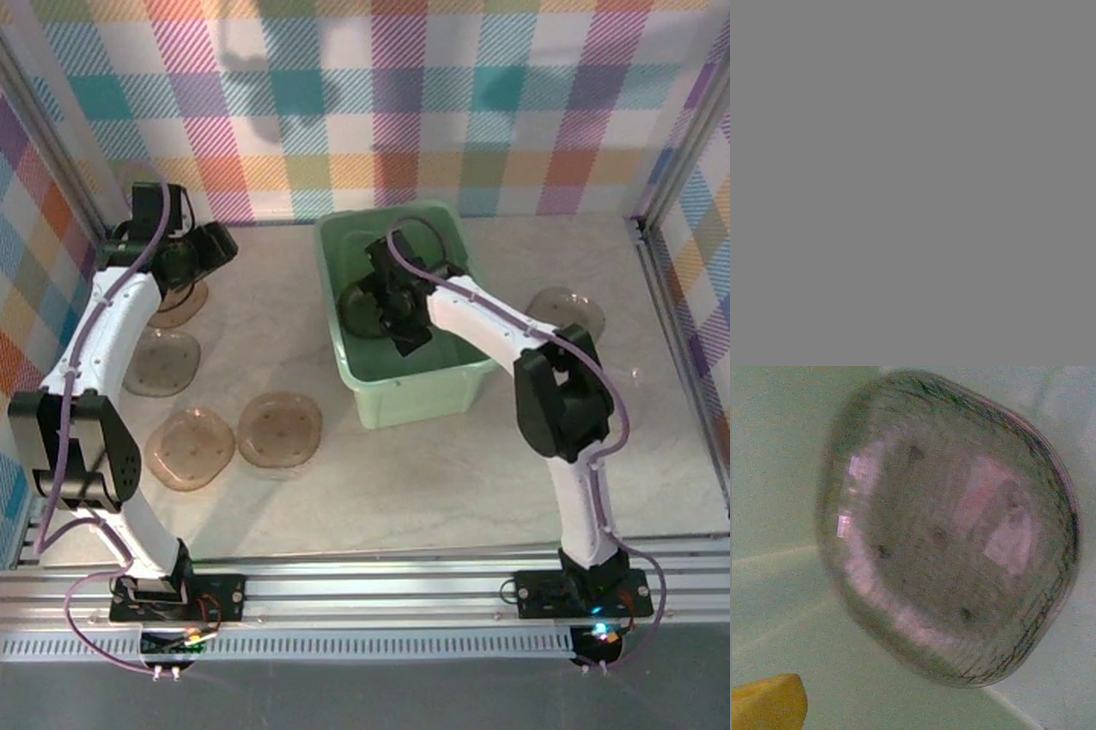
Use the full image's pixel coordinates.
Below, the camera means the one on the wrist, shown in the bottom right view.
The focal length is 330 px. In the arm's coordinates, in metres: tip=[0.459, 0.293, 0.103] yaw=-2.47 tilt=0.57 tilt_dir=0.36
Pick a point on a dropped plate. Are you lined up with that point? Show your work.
Dropped plate: at (949, 533)
Spot straight below the gripper: (1052, 597)
Offset right in the image ≈ -0.056 m
Offset up in the image ≈ 0.027 m
Image right, in the arm's axes = (cos(yaw), sin(yaw)) = (cos(-2.47), sin(-2.47)) = (-0.783, -0.622)
Image up, in the arm's axes = (-sin(yaw), cos(yaw)) = (0.622, -0.783)
Move = offset right × image right + offset up × image up = -0.056 × (-0.783, -0.622) + 0.027 × (0.622, -0.783) = (0.061, 0.014) m
New position = tip + move = (0.459, 0.293) + (0.061, 0.014) = (0.520, 0.307) m
Distance to move = √(0.061² + 0.014²) = 0.063 m
Lined up (within 0.02 m)? 0.063 ≥ 0.02, so no
